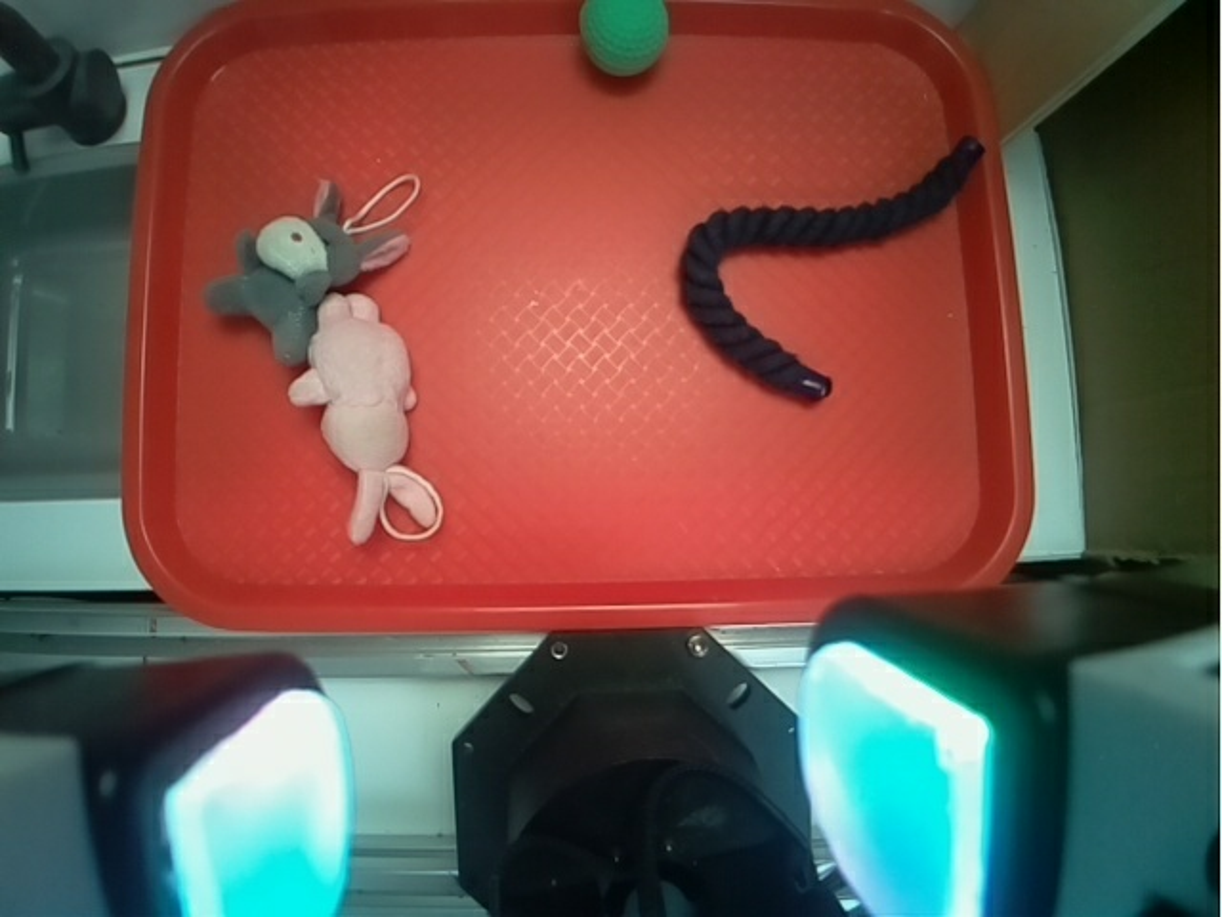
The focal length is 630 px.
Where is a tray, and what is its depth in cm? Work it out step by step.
Pixel: (573, 554)
Edge pixels: (130, 316), (1018, 316)
Size in the image = 1018 - 130 = 888 px
True size ≈ 40.0 cm
Depth = focal length · true size / size in the image = 630 · 40.0 / 888 = 28.4 cm
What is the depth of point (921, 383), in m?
0.288
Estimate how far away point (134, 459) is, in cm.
26.4
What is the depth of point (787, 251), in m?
0.289
